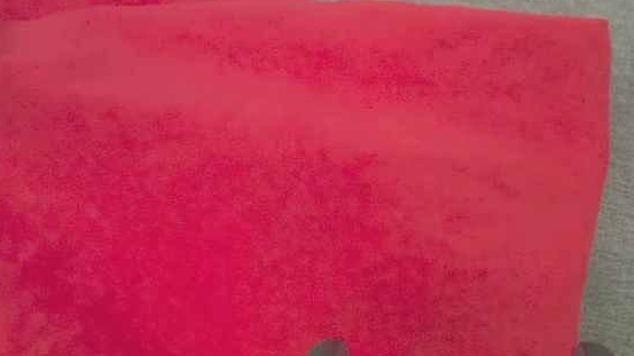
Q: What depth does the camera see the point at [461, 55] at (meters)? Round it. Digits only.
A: 0.15
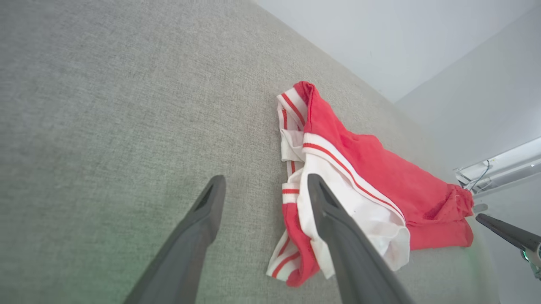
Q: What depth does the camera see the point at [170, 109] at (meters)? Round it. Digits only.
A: 0.15
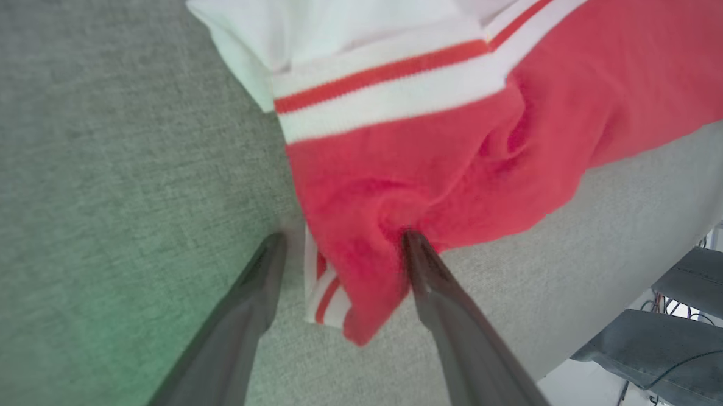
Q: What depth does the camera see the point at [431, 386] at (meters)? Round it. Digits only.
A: 0.16
